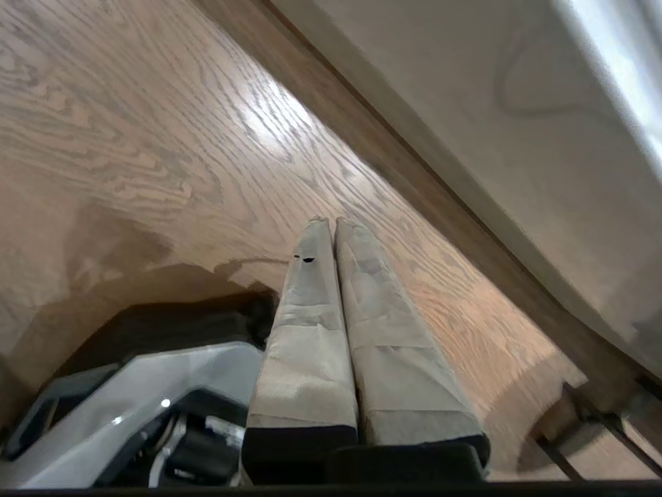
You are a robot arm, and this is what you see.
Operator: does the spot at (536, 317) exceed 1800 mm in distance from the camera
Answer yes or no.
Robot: no
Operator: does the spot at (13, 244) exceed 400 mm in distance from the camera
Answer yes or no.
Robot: yes
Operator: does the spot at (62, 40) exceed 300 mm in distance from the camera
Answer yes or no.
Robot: yes
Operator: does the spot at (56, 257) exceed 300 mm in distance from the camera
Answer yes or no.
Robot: yes
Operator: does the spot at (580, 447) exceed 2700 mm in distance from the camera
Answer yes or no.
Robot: no
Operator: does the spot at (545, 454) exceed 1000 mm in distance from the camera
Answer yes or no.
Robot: yes
